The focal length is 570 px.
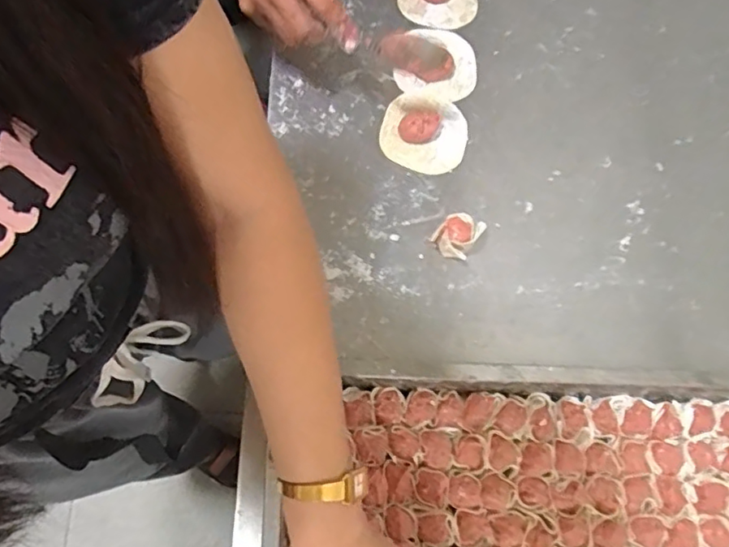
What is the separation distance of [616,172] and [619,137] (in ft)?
0.146

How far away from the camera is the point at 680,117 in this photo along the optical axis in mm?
596

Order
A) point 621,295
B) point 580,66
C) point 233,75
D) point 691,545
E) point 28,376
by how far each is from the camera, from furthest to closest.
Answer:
point 580,66
point 621,295
point 691,545
point 28,376
point 233,75

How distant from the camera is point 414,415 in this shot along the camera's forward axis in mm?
462

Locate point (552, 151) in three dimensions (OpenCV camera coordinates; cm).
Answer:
(18.6, -12.1, 58.1)

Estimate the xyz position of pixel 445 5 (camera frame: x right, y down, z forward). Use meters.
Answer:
(0.083, -0.278, 0.608)

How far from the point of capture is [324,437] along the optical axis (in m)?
0.334

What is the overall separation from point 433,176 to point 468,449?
256mm

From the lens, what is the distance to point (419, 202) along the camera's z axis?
54.8cm

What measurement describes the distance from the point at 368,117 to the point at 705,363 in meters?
0.377

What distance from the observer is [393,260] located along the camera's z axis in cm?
52.9

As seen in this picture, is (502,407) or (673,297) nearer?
(502,407)

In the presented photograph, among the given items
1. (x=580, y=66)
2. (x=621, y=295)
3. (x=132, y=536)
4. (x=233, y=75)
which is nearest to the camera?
(x=233, y=75)

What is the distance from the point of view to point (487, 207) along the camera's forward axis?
55.5 centimetres

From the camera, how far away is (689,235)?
0.555 meters

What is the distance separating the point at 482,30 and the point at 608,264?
27.5 centimetres

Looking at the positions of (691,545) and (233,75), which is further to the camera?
(691,545)

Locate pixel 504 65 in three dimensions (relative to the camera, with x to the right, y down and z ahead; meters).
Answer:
(0.143, -0.214, 0.605)

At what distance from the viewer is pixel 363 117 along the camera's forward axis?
22.45 inches

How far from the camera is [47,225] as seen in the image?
0.633 feet

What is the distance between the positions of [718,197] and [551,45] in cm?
22.4

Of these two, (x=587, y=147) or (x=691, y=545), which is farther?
(x=587, y=147)

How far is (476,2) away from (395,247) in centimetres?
28.6
